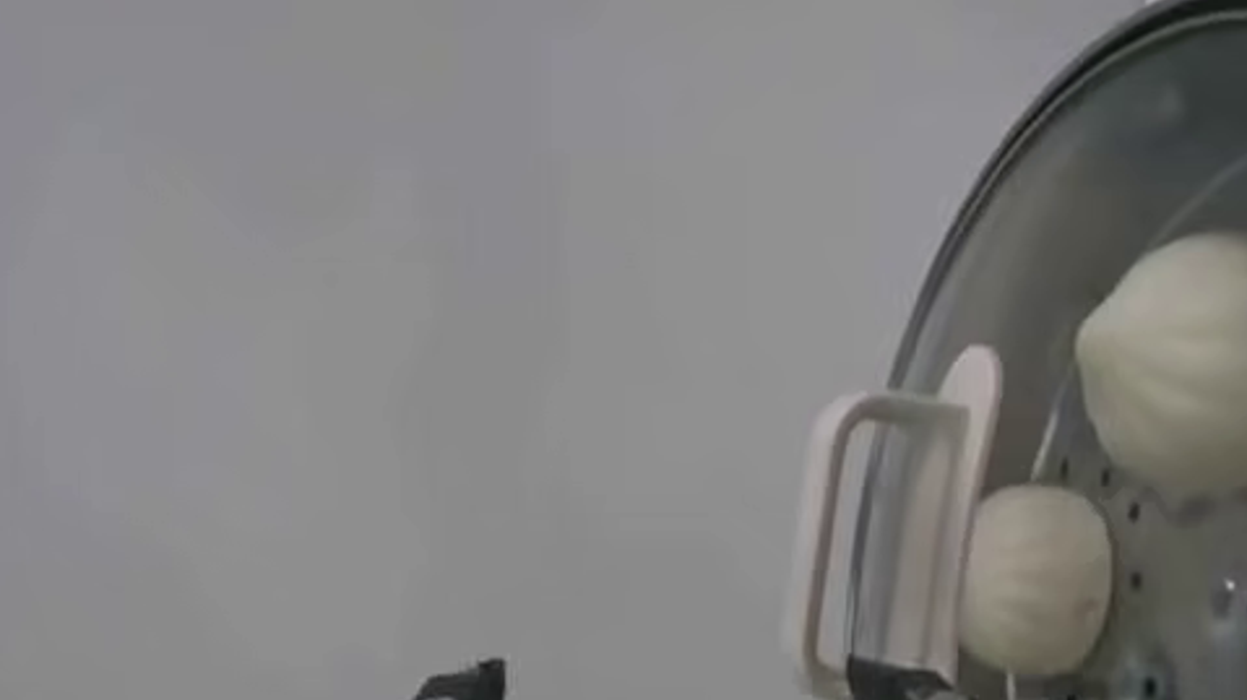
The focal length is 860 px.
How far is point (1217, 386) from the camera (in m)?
0.232
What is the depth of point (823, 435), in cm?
23.7
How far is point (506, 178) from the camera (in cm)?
60.3
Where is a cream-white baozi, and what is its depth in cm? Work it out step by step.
Pixel: (1211, 336)
Edge pixels: (1210, 235), (1210, 493)
Size in the image = 493 - 235 = 258 px
Physical size ≈ 7.5 cm
Distance = focal length * physical size / size in the image = 860 * 7.5 / 258 = 25.0 cm
